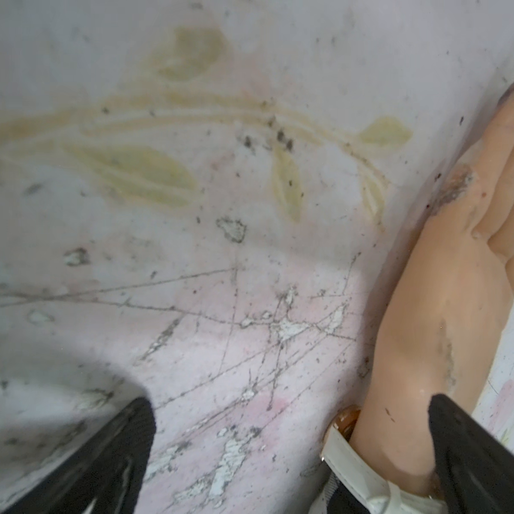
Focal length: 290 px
Please give the three-axis offset from the jaws to the pale whitish strap.
Options: right 0.034m / up 0.051m / forward 0.003m | right 0.034m / down 0.051m / forward 0.003m | left 0.034m / up 0.051m / forward 0.003m | left 0.034m / down 0.051m / forward 0.003m
right 0.034m / down 0.051m / forward 0.003m
